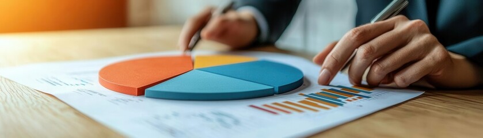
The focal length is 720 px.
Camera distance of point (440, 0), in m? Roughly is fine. About 0.76 metres.
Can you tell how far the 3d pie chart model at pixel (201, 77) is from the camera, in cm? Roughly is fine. 69 centimetres or so.
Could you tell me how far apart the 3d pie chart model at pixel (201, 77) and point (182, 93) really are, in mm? That's roughly 67 millimetres.
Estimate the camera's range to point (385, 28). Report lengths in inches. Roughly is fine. It's about 28 inches away.
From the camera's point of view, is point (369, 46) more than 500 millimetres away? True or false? true
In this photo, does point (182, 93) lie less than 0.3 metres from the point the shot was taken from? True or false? false
